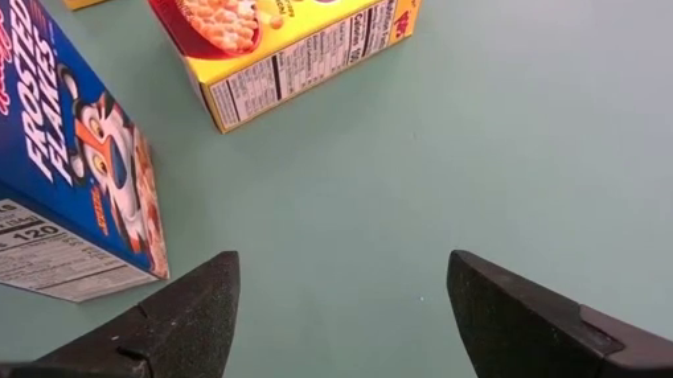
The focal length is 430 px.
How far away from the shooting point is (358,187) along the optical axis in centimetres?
20.5

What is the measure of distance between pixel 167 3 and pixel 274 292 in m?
0.135

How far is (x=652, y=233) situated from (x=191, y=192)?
210mm

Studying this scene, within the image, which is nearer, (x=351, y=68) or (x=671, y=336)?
(x=671, y=336)

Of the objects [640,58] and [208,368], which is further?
[640,58]

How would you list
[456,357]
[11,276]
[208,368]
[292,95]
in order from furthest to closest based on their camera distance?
[292,95], [456,357], [11,276], [208,368]

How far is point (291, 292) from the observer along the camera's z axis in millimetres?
184

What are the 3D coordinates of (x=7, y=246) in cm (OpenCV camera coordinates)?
(-8.8, 1.5, 11.0)

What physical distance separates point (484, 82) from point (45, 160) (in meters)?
0.201

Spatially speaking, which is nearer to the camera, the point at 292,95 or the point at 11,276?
the point at 11,276

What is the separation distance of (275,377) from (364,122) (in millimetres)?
125

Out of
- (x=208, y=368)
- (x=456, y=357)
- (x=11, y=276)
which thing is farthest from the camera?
(x=456, y=357)

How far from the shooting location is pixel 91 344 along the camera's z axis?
6.1 cm

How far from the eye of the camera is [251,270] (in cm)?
18.8

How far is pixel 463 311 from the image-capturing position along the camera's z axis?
0.099 meters

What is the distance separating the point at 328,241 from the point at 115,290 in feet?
0.302

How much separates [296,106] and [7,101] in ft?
0.457

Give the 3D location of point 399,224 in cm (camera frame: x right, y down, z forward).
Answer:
(2.8, 1.6, 19.8)

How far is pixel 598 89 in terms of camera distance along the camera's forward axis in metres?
0.231

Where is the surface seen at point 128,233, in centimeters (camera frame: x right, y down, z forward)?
(-7.5, 1.6, 15.2)

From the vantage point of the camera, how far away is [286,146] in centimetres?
21.4

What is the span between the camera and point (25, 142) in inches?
3.94

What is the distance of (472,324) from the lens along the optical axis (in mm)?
95
